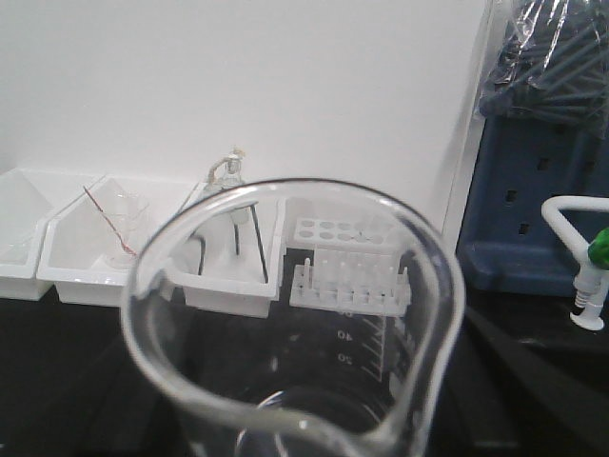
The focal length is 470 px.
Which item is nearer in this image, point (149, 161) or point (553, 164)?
point (553, 164)

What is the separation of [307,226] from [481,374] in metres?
0.66

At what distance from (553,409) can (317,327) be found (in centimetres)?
6.6

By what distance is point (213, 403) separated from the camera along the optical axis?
80mm

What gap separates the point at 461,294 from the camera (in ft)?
0.31

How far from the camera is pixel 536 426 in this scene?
0.07 metres

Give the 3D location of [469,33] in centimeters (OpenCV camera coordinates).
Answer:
(24.4, -26.5, 69.8)

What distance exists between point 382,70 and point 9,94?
59.7 cm

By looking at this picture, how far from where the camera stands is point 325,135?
0.77 meters

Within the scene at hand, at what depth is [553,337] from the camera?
668 mm

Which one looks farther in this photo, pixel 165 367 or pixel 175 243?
pixel 175 243

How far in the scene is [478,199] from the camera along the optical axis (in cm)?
77.2

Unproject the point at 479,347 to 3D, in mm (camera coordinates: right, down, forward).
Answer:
(35, 27, 95)

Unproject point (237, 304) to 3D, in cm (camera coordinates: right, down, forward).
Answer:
(-8.5, 11.7, 60.2)

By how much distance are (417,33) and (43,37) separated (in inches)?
22.32

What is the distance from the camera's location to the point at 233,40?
71.5 centimetres

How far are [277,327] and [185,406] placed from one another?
4.9 centimetres

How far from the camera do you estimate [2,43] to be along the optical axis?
0.73m

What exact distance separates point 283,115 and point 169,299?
67.5cm

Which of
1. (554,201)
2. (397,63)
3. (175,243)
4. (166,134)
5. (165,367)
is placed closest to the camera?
(165,367)

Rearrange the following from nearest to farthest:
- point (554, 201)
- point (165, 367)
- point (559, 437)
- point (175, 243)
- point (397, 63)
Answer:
point (559, 437) < point (165, 367) < point (175, 243) < point (554, 201) < point (397, 63)

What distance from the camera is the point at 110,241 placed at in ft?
2.48
